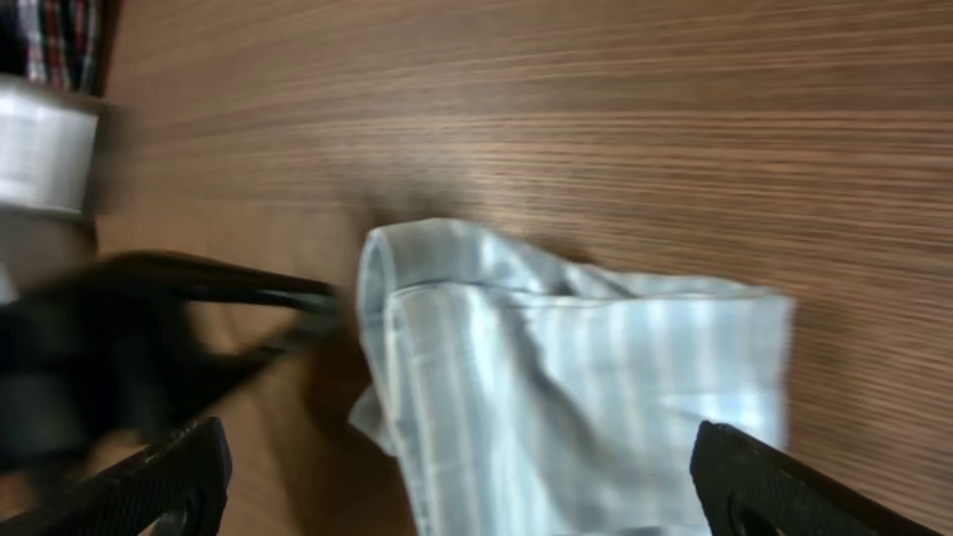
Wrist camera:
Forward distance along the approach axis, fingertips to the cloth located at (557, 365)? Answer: 4.4 cm
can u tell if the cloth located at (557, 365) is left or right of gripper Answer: right
